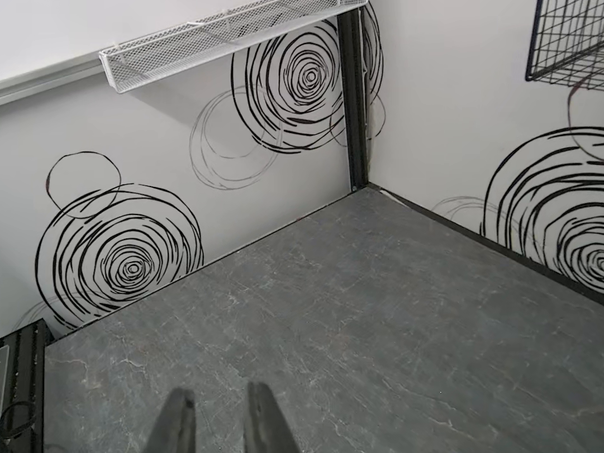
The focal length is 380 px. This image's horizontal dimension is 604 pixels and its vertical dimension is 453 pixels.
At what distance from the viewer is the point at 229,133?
707 millimetres

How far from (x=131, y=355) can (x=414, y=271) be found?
46.1 centimetres

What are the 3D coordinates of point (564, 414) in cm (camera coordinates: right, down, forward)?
(25.7, 17.5, 47.3)

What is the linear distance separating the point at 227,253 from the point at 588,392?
1.859 feet

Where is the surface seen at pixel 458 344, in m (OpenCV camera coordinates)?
(0.186, 0.135, 0.544)

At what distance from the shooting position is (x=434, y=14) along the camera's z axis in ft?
2.099

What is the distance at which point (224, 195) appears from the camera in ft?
2.473

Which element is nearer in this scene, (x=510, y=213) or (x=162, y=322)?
(x=162, y=322)

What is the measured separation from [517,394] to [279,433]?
490 millimetres

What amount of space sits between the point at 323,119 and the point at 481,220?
1.110ft

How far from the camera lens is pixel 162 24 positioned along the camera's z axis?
0.555 m

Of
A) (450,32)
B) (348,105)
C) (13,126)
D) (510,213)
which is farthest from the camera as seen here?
(348,105)

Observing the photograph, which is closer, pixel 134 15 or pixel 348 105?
pixel 134 15

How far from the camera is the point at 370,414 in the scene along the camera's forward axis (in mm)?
478

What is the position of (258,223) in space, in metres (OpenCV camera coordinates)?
(-0.101, -0.008, 0.826)

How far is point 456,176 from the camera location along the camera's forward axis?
741mm

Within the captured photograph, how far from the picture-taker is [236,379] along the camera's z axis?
519mm

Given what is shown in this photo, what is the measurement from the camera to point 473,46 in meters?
0.618

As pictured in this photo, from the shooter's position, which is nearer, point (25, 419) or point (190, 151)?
point (25, 419)

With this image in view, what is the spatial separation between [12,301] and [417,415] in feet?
2.123

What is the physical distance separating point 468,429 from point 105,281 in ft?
1.940

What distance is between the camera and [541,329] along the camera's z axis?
1.825 ft

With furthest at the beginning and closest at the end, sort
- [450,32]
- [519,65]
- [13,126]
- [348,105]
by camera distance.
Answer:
[348,105], [450,32], [519,65], [13,126]
